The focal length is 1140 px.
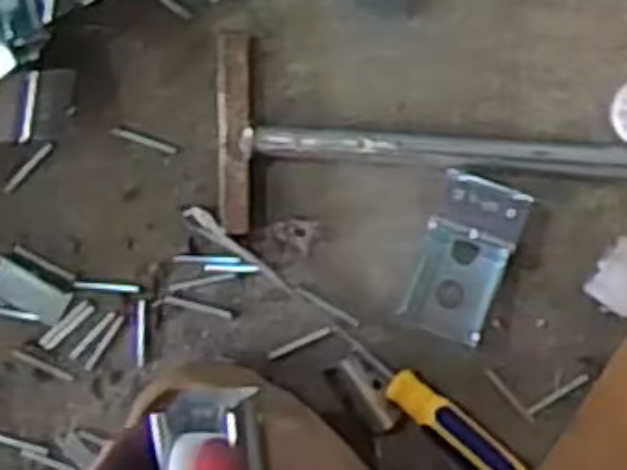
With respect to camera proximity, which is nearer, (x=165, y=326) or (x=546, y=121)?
(x=546, y=121)

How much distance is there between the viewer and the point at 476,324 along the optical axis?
59.9 centimetres

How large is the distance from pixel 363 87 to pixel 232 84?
0.227ft

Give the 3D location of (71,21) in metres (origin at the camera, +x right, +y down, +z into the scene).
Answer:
(-0.131, -0.116, 0.626)

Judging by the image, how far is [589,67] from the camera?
1.885ft

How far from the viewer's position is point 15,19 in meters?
0.59

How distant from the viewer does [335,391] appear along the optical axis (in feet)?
2.10

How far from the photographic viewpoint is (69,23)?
0.63 metres

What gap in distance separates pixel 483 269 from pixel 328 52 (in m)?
0.14

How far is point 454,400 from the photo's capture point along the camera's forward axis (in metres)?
0.62

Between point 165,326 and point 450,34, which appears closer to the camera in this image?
point 450,34

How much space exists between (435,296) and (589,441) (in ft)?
0.37

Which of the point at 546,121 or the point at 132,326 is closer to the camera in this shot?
the point at 546,121

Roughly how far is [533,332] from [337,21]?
19.5 centimetres

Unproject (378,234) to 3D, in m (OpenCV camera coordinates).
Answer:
(0.035, 0.000, 0.618)

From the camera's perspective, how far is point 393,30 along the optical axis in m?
0.59

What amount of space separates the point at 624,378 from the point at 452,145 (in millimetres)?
154

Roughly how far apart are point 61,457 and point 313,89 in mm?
260

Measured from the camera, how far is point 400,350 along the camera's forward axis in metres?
0.62

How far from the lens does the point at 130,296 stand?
2.135 feet

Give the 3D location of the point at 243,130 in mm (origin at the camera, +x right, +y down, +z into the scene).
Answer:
(-37, -55, 606)
